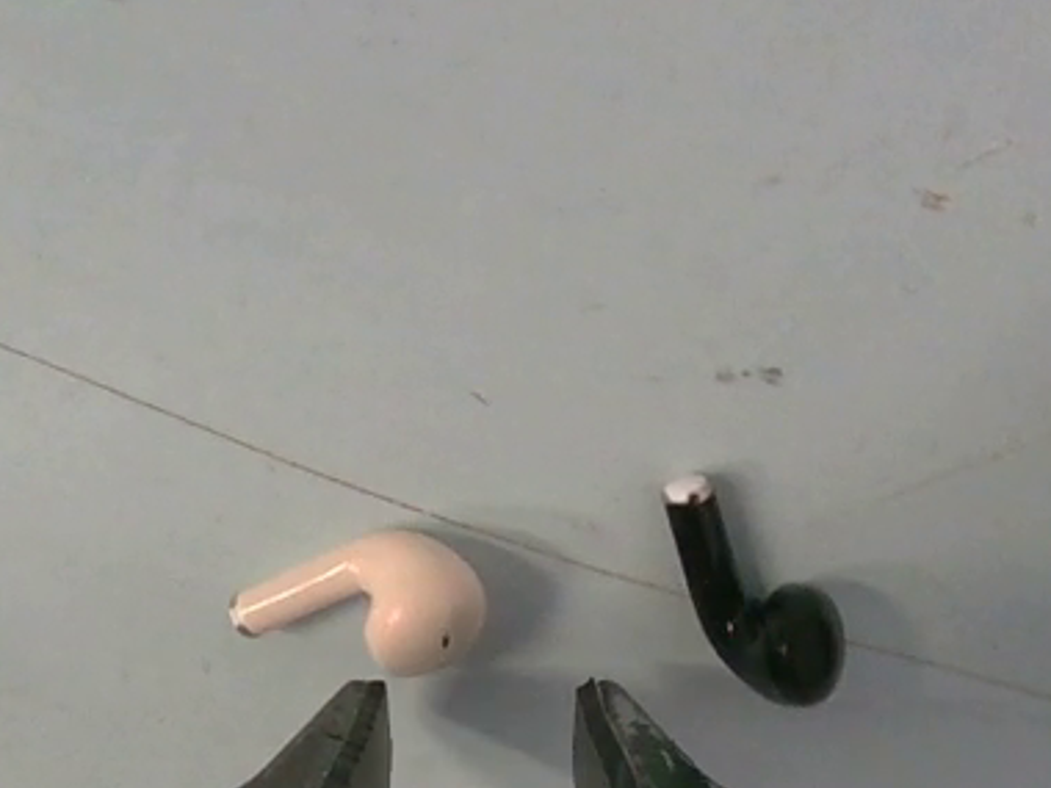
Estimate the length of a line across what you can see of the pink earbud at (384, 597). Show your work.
Actual size ≈ 2.6 cm
Endpoints: (285, 571), (485, 625)
Apparent size = √((485 − 285)² + (625 − 571)²) = 207 px
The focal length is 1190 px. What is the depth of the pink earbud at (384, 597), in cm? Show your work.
Distance = focal length × actual size / apparent size = 1190 × 2.6 / 207 = 14.9 cm
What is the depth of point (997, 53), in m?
0.120
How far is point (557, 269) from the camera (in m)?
0.132
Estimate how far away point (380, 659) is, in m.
0.148
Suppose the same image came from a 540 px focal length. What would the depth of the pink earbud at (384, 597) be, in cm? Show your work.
Distance = focal length × actual size / apparent size = 540 × 2.6 / 207 = 6.8 cm
